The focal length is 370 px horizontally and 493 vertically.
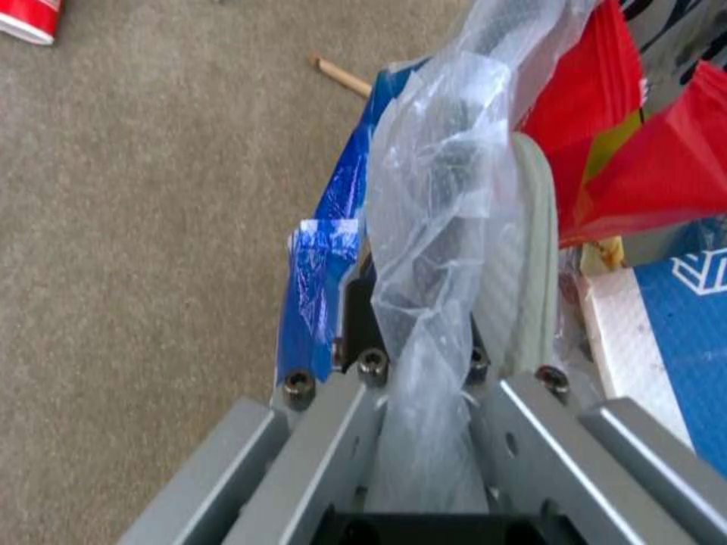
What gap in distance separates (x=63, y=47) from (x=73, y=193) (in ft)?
0.53

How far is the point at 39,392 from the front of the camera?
324mm

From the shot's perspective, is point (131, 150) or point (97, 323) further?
point (131, 150)

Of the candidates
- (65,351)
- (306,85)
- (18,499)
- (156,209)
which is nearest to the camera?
(18,499)

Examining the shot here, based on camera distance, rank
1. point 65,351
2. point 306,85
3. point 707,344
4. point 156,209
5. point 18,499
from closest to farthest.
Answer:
point 707,344 < point 18,499 < point 65,351 < point 156,209 < point 306,85

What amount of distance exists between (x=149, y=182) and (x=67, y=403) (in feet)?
0.59

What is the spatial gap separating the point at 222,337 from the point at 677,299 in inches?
13.41

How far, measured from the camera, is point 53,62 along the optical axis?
0.43 m

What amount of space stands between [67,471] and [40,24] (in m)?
0.38

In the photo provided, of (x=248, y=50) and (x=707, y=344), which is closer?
(x=707, y=344)

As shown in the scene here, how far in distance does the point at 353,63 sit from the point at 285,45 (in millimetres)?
90

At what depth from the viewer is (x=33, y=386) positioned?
0.32 metres

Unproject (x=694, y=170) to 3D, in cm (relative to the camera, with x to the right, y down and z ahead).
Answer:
(8.4, -2.0, 9.3)

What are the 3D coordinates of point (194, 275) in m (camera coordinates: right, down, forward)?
(-0.170, 0.001, 0.376)

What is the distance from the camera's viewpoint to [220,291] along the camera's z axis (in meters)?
0.38

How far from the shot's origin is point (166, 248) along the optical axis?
1.249 ft

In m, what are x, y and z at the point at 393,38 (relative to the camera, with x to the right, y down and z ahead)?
(0.043, -0.242, 0.507)

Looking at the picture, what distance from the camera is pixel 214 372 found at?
1.149 ft

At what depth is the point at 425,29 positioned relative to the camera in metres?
0.52

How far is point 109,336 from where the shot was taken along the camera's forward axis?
34.6 cm

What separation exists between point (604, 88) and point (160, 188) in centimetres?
41.7

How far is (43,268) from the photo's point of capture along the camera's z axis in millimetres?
358

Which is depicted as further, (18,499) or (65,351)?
(65,351)
